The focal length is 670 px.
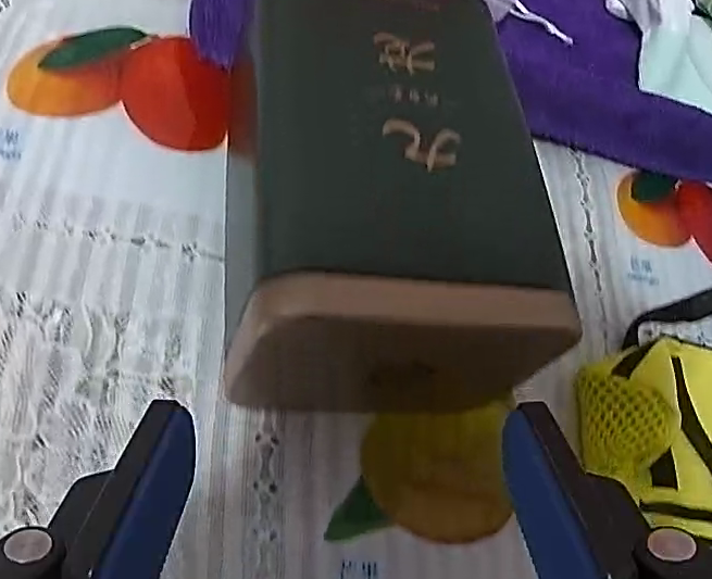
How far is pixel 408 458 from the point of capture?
0.189m

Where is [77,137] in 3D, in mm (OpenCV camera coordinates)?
(-91, -49, 201)

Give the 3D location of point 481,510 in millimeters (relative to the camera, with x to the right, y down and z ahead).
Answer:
(37, 65, 188)

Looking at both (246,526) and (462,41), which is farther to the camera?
(462,41)

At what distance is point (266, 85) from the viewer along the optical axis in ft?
0.524

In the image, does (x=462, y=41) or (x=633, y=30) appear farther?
(x=633, y=30)

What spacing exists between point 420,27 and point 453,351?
94 millimetres

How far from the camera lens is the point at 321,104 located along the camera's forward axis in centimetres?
15.7

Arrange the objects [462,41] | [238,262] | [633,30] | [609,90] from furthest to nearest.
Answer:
1. [633,30]
2. [609,90]
3. [462,41]
4. [238,262]

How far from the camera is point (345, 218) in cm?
14.4

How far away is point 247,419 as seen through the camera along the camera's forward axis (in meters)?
0.179

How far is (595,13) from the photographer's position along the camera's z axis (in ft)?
1.101

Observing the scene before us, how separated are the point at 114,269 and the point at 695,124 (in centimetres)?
24.5

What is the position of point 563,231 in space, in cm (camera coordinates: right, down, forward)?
(8.1, -2.2, 25.2)

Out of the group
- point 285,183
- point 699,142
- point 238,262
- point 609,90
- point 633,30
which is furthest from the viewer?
point 633,30

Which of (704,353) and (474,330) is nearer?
(474,330)

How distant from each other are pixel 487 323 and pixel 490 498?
7.3 cm

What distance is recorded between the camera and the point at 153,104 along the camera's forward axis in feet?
0.708

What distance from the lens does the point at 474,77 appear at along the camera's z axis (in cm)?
17.9

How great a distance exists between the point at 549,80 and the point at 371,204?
0.432ft

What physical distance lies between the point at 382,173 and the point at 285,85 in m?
0.034

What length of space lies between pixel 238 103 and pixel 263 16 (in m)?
0.030

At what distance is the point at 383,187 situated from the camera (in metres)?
0.151
